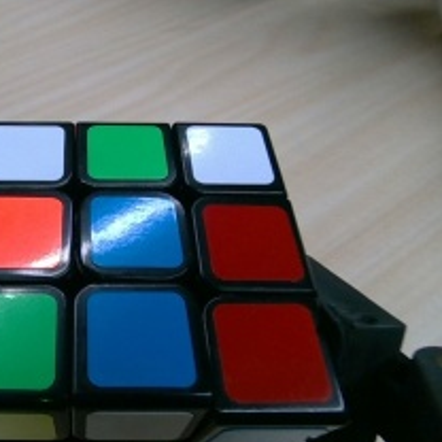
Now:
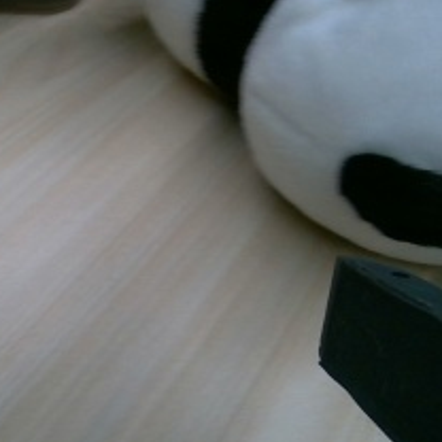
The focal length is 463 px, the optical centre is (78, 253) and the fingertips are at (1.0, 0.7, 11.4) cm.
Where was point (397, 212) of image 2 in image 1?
out of view
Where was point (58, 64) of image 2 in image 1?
[324, 39]
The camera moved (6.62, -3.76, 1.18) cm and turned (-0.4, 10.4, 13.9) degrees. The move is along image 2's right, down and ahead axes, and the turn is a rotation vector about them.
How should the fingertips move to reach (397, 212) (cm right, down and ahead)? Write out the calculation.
Match in image 1: out of view, so can't triangulate
Depth ≈ 14.2 cm
Right of the camera = (x - centre x) · depth / focal length = (397 - 78) · 14.2 / 463 = 9.8 cm
Down from the camera = (y - centre y) · depth / focal length = (212 - 253) · 14.2 / 463 = -1.3 cm
From the fingertips = (right, down, depth) - fingertips = (9.8, -1.3, 14.2) - (1.0, 0.7, 11.4) = (8.8, -2.0, 2.8) cm
Is that point where the fingertips would close? no
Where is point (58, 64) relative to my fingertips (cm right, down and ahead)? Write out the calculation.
Match in image 1: (324, 39)
Lens distortion: small
Corrected for the turn = (324, 39) rotated by (0.4, -10.4, -13.9) degrees = (173, 9)
Shift in x = 173 - 58 = 115 px
Pixels from centre = 173 - 78 = 95 px
Depth = (focal length · move right - pixels from centre · move ahead) / shift = (463 · 6.62 - 95 · 1.18) / 115 = (3065.06 - 112.1) / 115 = 2952.96 / 115 = 25.7 cm
Right of the camera = (x - centre x) · depth / focal length = (58 - 78) · 25.7 / 463 = -1.1 cm
Down from the camera = (y - centre y) · depth / focal length = (64 - 253) · 25.7 / 463 = -10.5 cm
From the fingertips = (right, down, depth) - fingertips = (-1.1, -10.5, 25.7) - (1.0, 0.7, 11.4) = (-2.1, -11.2, 14.3) cm
Is that point where the fingertips would close? no
